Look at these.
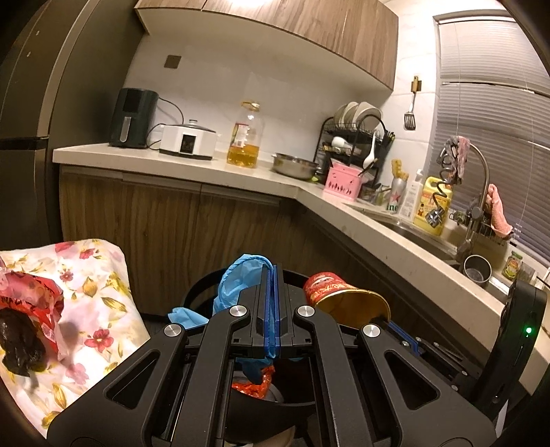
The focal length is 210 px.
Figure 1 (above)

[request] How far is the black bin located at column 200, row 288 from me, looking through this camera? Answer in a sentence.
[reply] The black bin located at column 200, row 288 has a depth from the camera of 246 mm.
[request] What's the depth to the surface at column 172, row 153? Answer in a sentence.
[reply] The surface at column 172, row 153 lies at roughly 820 mm from the camera.
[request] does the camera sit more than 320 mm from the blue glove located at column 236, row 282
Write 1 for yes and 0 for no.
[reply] 0
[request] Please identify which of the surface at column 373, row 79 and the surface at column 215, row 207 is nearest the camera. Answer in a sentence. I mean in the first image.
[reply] Of the surface at column 373, row 79 and the surface at column 215, row 207, the lower depth value goes to the surface at column 215, row 207.
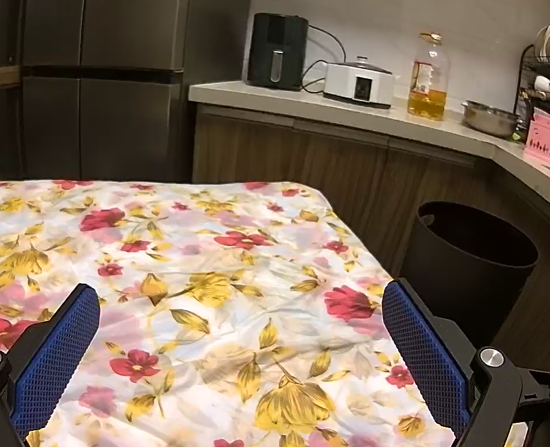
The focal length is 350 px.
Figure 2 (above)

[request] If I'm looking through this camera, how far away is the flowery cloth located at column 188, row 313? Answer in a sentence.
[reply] The flowery cloth located at column 188, row 313 is at a depth of 350 mm.
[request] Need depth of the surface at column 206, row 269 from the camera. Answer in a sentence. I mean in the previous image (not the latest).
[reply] The depth of the surface at column 206, row 269 is 787 mm.
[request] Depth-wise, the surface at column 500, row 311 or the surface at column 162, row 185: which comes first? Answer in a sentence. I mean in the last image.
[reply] Looking at the surface at column 500, row 311 and the surface at column 162, row 185, the camera sits closer to the surface at column 500, row 311.
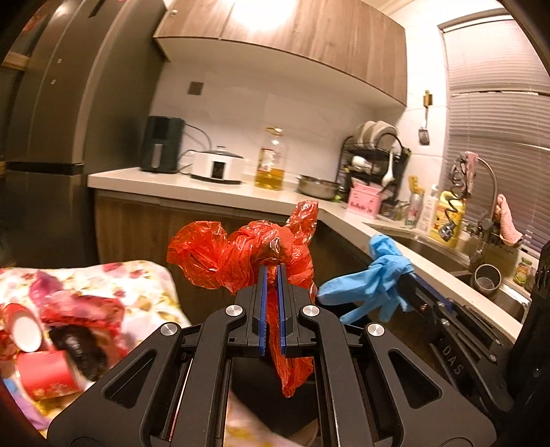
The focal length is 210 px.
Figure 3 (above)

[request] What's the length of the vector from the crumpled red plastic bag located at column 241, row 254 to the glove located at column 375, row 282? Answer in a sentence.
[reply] Going straight from the crumpled red plastic bag located at column 241, row 254 to the glove located at column 375, row 282 covers 108 mm.
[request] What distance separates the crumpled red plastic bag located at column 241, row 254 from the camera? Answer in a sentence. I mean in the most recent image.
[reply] The crumpled red plastic bag located at column 241, row 254 has a depth from the camera of 132 mm.
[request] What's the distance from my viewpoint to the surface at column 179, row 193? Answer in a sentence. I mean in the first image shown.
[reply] The surface at column 179, row 193 lies at roughly 658 mm from the camera.
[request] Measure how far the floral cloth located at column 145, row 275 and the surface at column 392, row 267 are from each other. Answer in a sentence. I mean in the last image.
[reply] The direct distance between the floral cloth located at column 145, row 275 and the surface at column 392, row 267 works out to 463 mm.
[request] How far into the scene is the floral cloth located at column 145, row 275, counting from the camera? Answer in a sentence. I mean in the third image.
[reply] As far as I can tell, the floral cloth located at column 145, row 275 is 394 mm from the camera.
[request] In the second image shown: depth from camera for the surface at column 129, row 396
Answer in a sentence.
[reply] The range from the camera to the surface at column 129, row 396 is 240 mm.
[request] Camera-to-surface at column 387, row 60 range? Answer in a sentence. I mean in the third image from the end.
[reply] The estimated depth of the surface at column 387, row 60 from the camera is 885 mm.
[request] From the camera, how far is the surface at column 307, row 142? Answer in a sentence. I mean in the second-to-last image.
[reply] Measured from the camera, the surface at column 307, row 142 is 1044 mm away.
